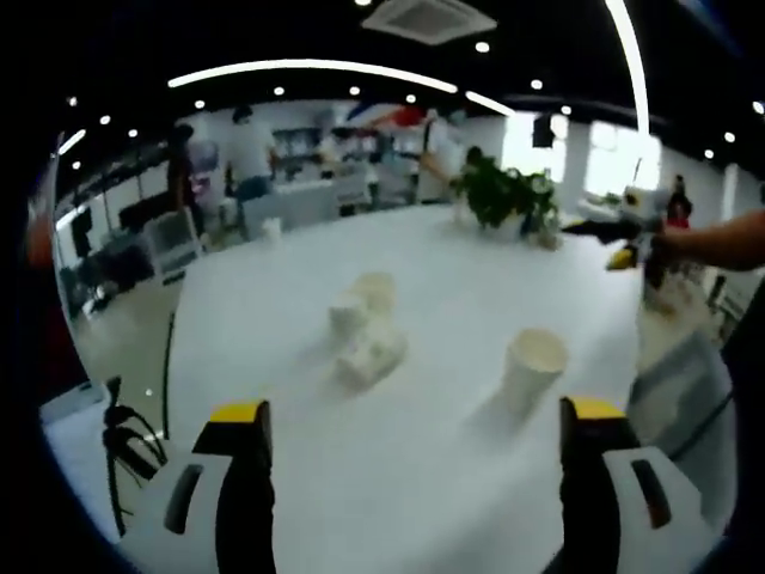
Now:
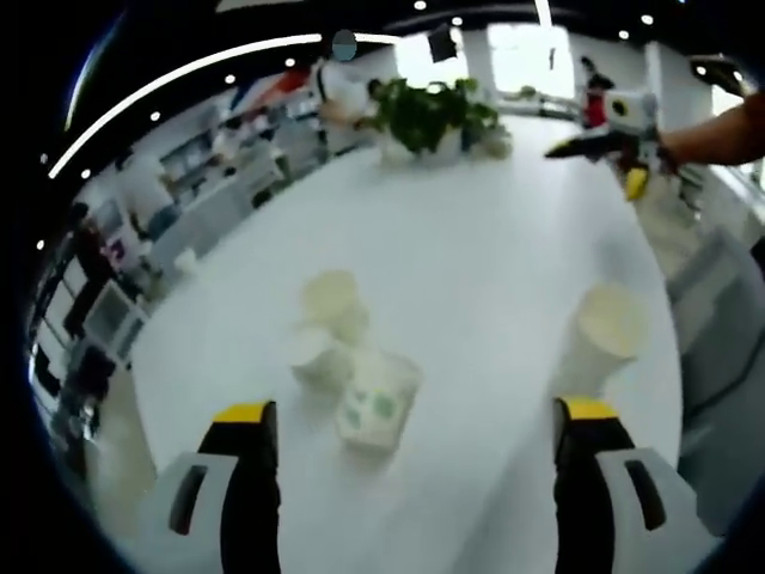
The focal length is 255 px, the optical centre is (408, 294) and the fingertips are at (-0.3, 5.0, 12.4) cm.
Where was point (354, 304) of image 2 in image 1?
[387, 294]
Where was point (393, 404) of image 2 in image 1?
[383, 353]
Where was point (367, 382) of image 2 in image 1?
[373, 332]
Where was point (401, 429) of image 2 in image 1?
[378, 378]
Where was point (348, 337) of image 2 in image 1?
[374, 308]
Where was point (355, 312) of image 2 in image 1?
[385, 299]
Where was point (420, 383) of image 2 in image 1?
[405, 360]
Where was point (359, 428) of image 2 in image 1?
[352, 356]
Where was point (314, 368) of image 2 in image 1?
[343, 315]
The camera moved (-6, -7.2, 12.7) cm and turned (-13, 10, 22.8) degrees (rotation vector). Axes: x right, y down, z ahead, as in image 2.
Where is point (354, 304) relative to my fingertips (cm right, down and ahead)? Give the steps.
Same point in image 1: (387, 294)
Lens distortion: small
With the camera's turn undone = (387, 294) rotated by (13, -10, -22.8) degrees = (331, 254)
Disparity in y = 254 - 304 = -50 px
Pixels from centre = 254 - 294 = -40 px
Depth = (focal length × move down - pixels from centre × move ahead) / disparity = (255 × (-7.2) - (-40) × 12.7) / (-50) = (-1836 - (-508)) / (-50) = -1328 / (-50) = 26.6 cm
Right of the camera = (x - centre x) × depth / focal length = (354 - 408) × 26.6 / 255 = -5.6 cm
Down from the camera = (y - centre y) × depth / focal length = (304 - 294) × 26.6 / 255 = 1.0 cm
From the fingertips = (right, down, depth) - fingertips = (-5.6, 1.0, 26.6) - (-0.3, 5.0, 12.4) = (-5.3, -4.0, 14.2) cm
Between the fingers? no
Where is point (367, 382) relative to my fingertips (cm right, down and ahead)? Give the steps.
Same point in image 1: (373, 332)
Lens distortion: small
With the camera's turn undone = (373, 332) rotated by (13, -10, -22.8) degrees = (335, 295)
Disparity in y = 295 - 382 = -87 px
Pixels from centre = 295 - 294 = 1 px
Depth = (focal length × move down - pixels from centre × move ahead) / disparity = (255 × (-7.2) - 1 × 12.7) / (-87) = (-1836 - 12.7) / (-87) = -1848.7 / (-87) = 21.2 cm
Right of the camera ≈ -3.6 cm
Down from the camera ≈ 7.7 cm
From the fingertips = (right, down, depth) - fingertips = (-3.6, 7.7, 21.2) - (-0.3, 5.0, 12.4) = (-3.3, 2.7, 8.8) cm
Between the fingers? no
